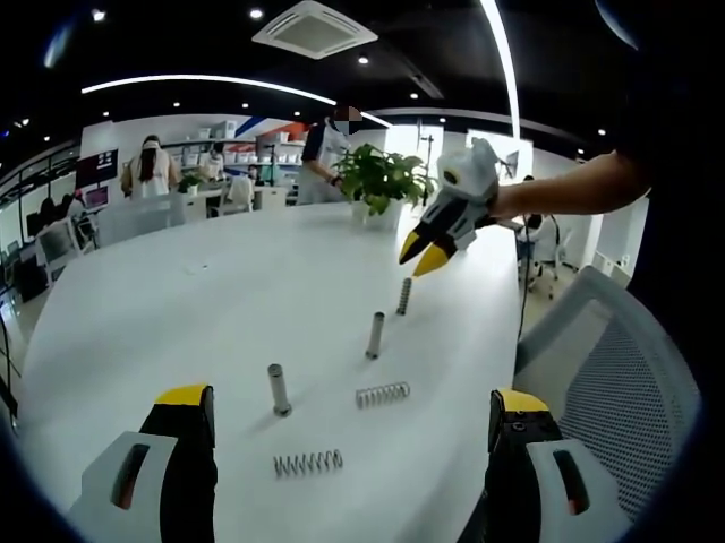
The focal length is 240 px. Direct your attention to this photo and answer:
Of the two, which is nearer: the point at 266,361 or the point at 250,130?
the point at 266,361

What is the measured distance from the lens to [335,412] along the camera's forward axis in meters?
0.196

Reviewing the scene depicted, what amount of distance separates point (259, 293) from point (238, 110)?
5.341 meters

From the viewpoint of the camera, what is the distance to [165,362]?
20.5 centimetres

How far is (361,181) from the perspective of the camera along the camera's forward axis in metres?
0.812

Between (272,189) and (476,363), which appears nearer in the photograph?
(476,363)

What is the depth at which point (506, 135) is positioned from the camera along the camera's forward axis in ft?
11.487

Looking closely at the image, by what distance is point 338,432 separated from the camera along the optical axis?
176 millimetres

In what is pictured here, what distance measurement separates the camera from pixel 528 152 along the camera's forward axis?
11.032 ft

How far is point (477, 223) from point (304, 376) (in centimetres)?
27.7

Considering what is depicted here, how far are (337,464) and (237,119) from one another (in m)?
5.570

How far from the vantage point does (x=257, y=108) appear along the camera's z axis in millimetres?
3812

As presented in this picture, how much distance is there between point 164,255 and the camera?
0.511 metres

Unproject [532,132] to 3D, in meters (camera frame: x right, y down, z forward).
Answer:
(3.519, -2.982, 3.138)

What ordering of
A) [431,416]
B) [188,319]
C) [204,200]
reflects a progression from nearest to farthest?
1. [431,416]
2. [188,319]
3. [204,200]

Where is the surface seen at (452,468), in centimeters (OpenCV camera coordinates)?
(7.8, 15.5, 14.1)

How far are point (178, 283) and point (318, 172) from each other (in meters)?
1.289

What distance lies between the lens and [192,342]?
0.248m

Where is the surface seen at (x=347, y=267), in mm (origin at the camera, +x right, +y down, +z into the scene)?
(-23, -29, 522)

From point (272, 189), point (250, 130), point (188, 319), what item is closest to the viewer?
point (188, 319)

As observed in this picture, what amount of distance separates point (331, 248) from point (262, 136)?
3796mm

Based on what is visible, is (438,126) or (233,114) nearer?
(233,114)

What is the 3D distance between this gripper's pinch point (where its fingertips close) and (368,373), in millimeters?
137

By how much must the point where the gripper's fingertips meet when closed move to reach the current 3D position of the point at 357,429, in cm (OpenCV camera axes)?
(-0.4, 7.1, 6.5)

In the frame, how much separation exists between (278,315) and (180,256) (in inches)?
16.37

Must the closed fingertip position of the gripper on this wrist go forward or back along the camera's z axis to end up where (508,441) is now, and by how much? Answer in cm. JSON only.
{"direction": "back", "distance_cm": 5.8}

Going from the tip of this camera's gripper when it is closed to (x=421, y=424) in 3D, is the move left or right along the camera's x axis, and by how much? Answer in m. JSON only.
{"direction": "right", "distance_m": 0.056}
